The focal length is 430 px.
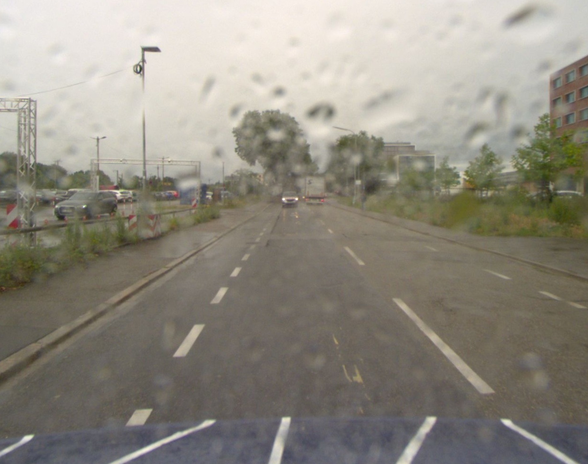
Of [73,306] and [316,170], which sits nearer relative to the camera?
[73,306]

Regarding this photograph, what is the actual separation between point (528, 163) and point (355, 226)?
50.1 ft

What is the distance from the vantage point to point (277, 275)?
8027 millimetres

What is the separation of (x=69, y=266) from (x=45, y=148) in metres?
4.05

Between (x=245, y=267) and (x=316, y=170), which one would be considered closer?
(x=245, y=267)

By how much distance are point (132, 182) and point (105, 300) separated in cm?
6294

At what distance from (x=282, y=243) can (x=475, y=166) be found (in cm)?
2956

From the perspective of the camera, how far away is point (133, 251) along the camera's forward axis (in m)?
12.4

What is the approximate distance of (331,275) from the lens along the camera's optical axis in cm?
809

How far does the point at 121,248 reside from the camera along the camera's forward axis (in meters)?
12.2

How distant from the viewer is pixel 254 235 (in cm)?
1705

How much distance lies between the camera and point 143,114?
13845mm

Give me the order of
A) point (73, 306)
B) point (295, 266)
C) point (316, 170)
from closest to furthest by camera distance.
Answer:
point (73, 306) < point (295, 266) < point (316, 170)

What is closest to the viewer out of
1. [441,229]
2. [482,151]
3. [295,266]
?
[295,266]

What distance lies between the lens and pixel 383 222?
2079 cm

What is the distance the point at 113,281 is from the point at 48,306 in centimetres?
185

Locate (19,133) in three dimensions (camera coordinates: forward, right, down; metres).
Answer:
(9.45, -6.18, -2.24)

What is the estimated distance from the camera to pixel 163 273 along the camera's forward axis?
9.17m

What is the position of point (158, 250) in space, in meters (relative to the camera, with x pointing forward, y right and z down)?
(12.46, -3.92, 0.51)

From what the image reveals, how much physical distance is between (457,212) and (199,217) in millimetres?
12647

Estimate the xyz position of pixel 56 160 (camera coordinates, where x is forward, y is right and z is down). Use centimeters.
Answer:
(1072, -605, -183)

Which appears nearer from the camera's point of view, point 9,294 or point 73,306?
point 73,306

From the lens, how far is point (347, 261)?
9389mm
